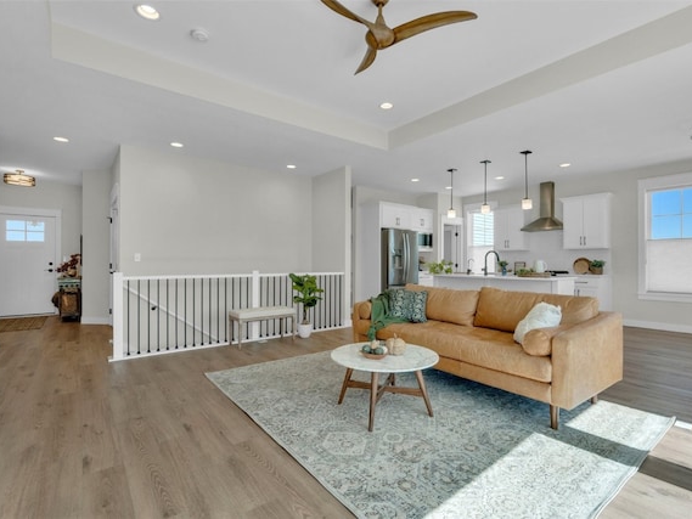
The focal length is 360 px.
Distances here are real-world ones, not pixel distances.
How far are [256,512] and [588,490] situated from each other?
1663mm

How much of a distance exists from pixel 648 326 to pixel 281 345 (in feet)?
20.2

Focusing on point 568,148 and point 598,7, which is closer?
point 598,7

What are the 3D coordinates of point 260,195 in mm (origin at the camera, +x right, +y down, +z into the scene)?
(-1510, -1147, 6417)

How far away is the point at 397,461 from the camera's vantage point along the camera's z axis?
82.1 inches

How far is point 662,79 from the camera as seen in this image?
3.05 meters

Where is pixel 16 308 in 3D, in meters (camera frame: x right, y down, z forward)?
(-6.58, 0.97, 7.34)

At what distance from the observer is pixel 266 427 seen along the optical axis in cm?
252

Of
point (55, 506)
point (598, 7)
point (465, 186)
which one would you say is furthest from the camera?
point (465, 186)

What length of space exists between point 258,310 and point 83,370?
1.96m

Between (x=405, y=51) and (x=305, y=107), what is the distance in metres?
1.53

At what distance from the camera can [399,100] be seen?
407 centimetres

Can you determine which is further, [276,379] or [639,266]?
[639,266]

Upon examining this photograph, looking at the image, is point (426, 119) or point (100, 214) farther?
point (100, 214)

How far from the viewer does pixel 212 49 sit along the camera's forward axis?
318cm

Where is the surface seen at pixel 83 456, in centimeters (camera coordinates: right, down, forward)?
(-156, 117, 218)

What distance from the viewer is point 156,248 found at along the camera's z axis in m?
5.37

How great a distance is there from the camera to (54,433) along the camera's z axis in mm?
2464

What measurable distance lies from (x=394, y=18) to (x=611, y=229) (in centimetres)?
587

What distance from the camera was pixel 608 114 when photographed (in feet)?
12.5

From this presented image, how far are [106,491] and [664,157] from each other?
25.0ft

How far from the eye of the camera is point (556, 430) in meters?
2.44

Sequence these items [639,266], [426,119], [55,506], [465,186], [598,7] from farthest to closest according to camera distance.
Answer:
[465,186]
[639,266]
[426,119]
[598,7]
[55,506]
